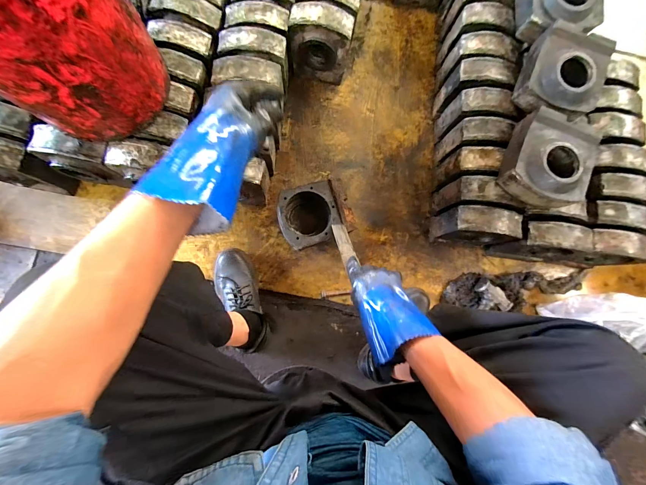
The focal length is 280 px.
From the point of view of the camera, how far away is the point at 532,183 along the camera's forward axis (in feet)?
1.943

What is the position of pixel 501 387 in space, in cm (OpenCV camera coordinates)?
(22.7, 18.4, 35.0)

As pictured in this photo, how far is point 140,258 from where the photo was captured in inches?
9.31

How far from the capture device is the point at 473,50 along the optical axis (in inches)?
28.03

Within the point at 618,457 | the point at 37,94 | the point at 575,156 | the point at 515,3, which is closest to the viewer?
the point at 37,94

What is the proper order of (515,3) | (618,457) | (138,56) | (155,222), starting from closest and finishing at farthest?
(155,222) < (138,56) < (515,3) < (618,457)

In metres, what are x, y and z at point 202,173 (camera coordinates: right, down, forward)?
(-0.110, -0.063, 0.252)

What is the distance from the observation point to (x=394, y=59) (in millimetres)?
888

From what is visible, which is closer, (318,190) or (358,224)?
(318,190)

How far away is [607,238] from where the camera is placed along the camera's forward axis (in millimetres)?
684

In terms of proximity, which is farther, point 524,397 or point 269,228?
point 269,228

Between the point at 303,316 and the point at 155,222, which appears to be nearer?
the point at 155,222

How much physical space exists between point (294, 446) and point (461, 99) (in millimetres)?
815

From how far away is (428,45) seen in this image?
91.1cm

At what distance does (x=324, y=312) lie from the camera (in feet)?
2.557

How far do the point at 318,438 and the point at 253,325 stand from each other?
364 mm

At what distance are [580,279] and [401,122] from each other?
0.726 metres

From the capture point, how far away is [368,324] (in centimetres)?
46.4

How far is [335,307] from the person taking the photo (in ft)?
2.560

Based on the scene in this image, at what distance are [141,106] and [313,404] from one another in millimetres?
634

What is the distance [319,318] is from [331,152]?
48.9 centimetres

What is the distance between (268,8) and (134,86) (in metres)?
0.393

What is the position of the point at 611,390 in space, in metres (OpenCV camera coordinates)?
(0.346, 0.178, 0.330)
